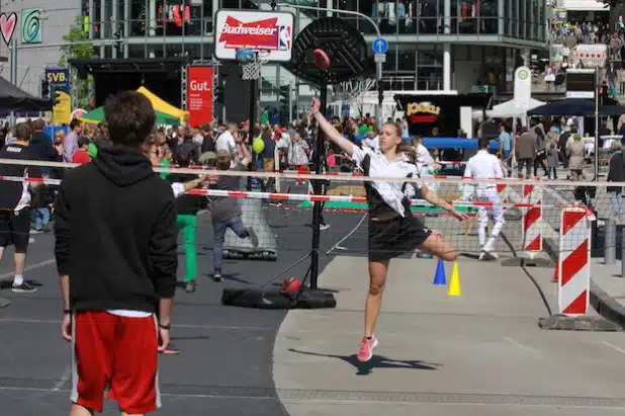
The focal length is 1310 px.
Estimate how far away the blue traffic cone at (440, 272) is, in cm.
1587.5
